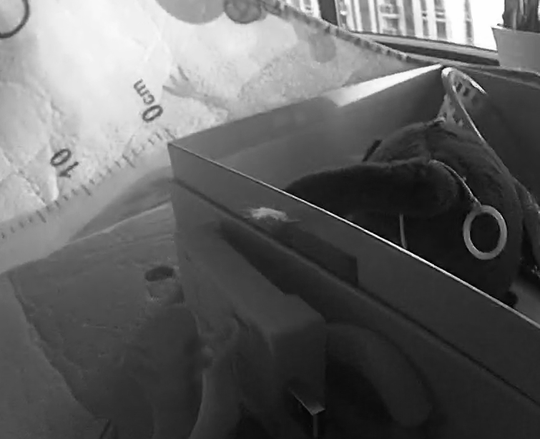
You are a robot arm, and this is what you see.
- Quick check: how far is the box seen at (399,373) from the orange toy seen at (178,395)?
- around 67 millimeters
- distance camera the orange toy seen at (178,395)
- around 155 millimeters
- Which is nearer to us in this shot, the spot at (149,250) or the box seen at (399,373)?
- the box seen at (399,373)
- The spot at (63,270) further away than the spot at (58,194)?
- no
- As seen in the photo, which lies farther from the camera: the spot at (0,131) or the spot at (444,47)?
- the spot at (444,47)
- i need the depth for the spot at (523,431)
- around 106 millimeters
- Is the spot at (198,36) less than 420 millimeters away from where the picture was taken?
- no
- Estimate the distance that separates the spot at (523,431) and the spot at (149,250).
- around 217 millimeters
